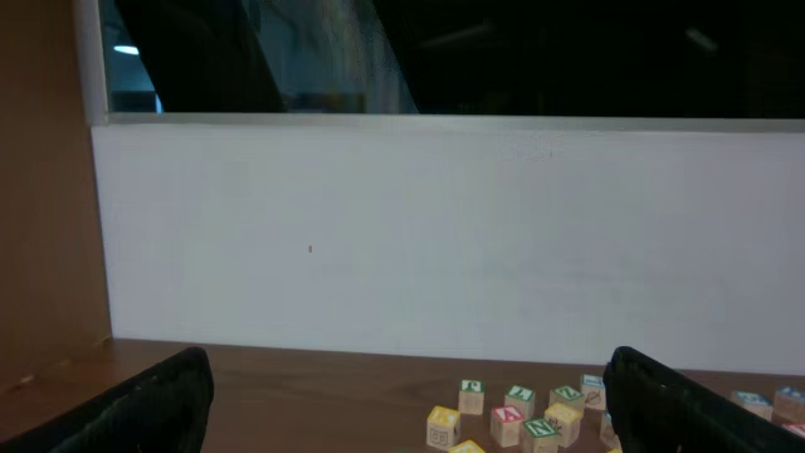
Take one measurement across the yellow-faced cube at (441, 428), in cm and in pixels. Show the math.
Actual size ≈ 3.5 cm
Opposite edges: (427, 428), (459, 428)
Apparent size = 459 - 427 = 32 px
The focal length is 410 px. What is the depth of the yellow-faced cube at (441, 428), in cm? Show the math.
Depth = focal length · actual size / apparent size = 410 · 3.5 / 32 = 44.8 cm
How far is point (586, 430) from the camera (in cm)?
47.8
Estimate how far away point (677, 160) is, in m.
0.584
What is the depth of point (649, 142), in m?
0.582
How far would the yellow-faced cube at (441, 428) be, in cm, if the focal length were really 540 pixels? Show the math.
Depth = focal length · actual size / apparent size = 540 · 3.5 / 32 = 59.1 cm
